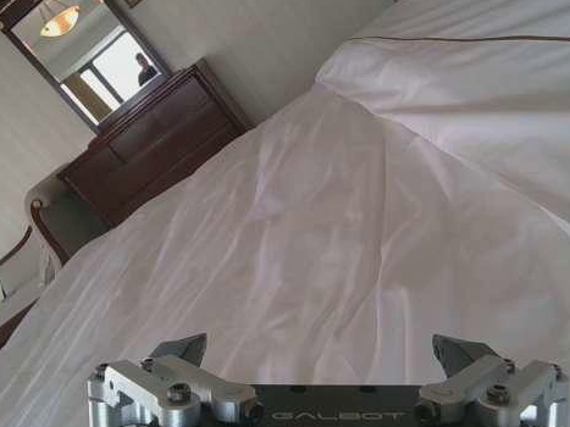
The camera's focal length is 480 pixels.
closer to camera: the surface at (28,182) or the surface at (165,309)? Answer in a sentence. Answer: The surface at (28,182) and the surface at (165,309) differ in depth, and the closer of them is the surface at (165,309).
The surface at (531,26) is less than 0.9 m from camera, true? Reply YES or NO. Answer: YES
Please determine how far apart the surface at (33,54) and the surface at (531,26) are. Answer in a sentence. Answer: Going straight from the surface at (33,54) to the surface at (531,26) covers 3.34 m.
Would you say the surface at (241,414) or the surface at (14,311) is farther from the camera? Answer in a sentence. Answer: Of the surface at (241,414) and the surface at (14,311), the more distant from the viewpoint is the surface at (14,311).
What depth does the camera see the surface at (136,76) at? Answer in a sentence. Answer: The distance from the camera to the surface at (136,76) is 3.28 m.
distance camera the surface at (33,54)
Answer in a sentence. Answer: The range from the camera to the surface at (33,54) is 3.17 m.
